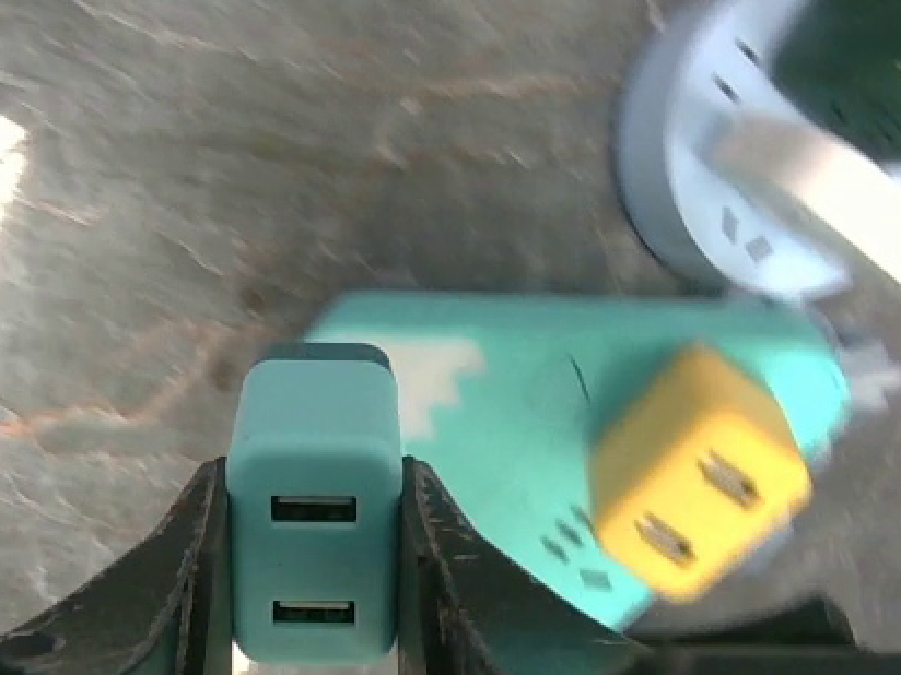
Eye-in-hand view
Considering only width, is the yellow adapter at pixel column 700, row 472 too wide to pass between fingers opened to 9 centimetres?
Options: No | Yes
No
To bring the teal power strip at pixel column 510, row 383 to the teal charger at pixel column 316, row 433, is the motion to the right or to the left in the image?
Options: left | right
left
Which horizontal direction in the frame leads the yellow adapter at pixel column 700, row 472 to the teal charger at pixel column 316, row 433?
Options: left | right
left
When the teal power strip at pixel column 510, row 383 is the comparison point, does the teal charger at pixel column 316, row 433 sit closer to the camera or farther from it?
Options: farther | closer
closer
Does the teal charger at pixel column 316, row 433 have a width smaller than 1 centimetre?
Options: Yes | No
No
